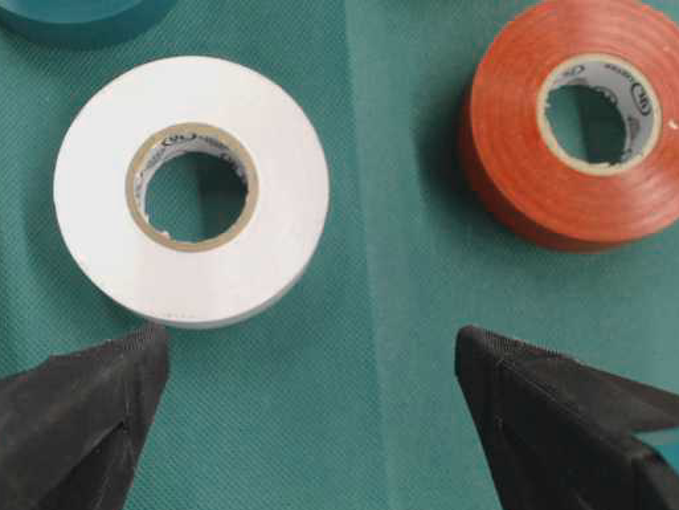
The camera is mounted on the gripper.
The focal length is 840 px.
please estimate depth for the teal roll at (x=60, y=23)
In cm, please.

The depth is 24 cm.

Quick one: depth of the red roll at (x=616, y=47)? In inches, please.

Roughly 10 in.

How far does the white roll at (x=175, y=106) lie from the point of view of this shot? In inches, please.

It's 9 in away.

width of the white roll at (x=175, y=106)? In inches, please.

That'd be about 3 in.

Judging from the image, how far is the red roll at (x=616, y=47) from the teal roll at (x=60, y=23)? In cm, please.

My estimate is 16 cm.

